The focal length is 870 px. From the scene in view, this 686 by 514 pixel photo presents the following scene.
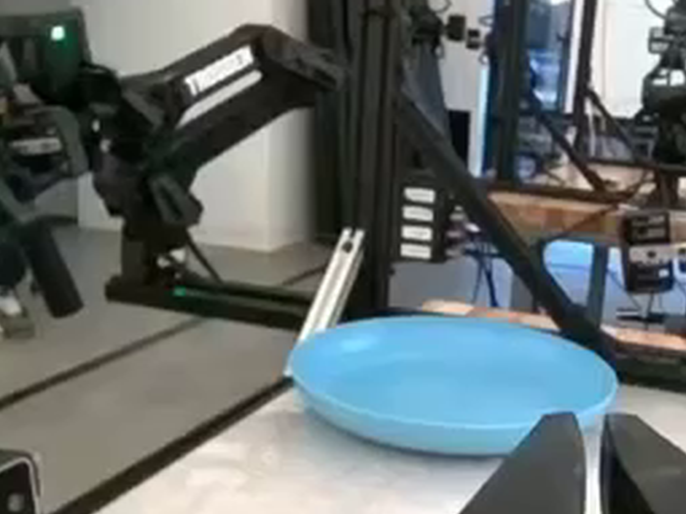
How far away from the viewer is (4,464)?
475 mm

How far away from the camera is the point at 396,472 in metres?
0.57

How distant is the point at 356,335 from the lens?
730mm

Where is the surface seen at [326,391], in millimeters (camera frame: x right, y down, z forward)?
(-9, 99, 652)

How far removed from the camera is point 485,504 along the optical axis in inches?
2.95

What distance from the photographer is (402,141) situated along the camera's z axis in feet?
2.62

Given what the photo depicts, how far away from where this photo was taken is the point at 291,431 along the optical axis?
628mm

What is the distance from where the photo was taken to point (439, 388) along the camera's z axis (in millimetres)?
686

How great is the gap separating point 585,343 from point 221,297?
0.37 m

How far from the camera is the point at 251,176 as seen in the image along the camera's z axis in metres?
3.90

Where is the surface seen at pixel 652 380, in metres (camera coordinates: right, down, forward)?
(0.265, 0.105, 0.715)

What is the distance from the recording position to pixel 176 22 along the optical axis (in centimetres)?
383.8

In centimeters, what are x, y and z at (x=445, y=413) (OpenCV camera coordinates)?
(7.7, 11.6, 64.6)
